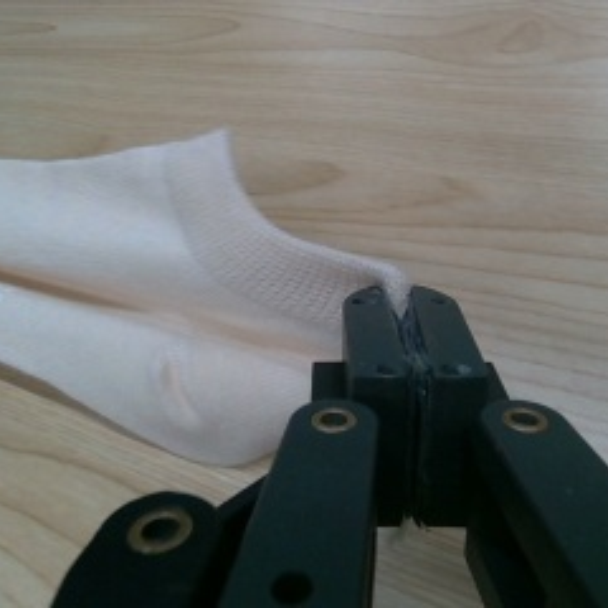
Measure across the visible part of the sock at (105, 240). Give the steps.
Physical size: about 7.1 cm
Edges: (46, 380), (146, 148)
Size in pixels = sqrt((146 - 46)^2 + (380 - 148)^2) = 253 px
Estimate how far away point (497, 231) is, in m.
0.134
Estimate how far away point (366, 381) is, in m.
0.077
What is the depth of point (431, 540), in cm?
10.4
